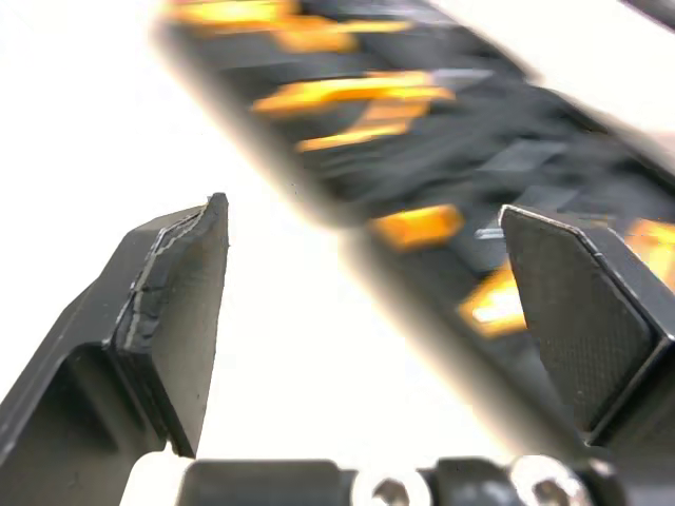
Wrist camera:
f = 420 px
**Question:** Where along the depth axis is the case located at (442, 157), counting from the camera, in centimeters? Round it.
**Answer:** 20 centimeters

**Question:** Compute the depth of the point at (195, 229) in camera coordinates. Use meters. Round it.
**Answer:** 0.07 meters

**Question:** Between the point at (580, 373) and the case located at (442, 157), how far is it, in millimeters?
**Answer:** 147 millimeters

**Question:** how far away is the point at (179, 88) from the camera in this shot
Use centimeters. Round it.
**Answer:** 23 centimeters

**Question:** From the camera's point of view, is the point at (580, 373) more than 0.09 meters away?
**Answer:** no

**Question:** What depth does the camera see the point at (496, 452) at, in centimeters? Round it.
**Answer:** 14 centimeters

